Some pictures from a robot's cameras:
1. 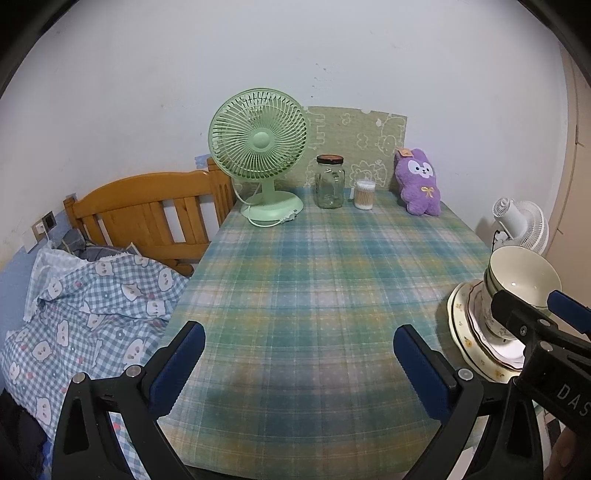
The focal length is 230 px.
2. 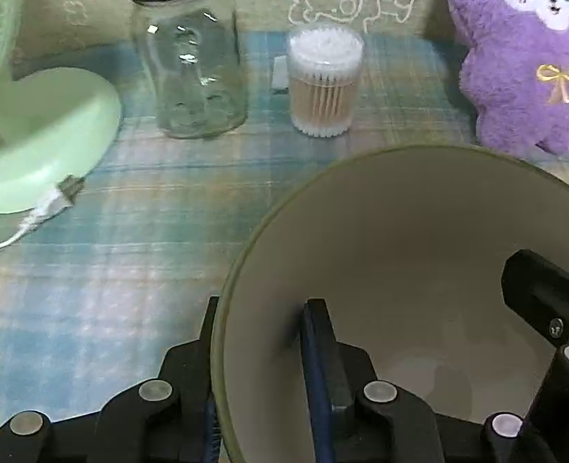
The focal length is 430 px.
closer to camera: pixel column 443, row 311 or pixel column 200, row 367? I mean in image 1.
pixel column 200, row 367
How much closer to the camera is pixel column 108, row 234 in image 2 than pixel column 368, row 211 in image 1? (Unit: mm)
316 mm
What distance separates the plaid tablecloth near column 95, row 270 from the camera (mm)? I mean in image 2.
approx. 269 mm
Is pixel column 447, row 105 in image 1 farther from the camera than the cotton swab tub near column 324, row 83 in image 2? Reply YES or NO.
YES
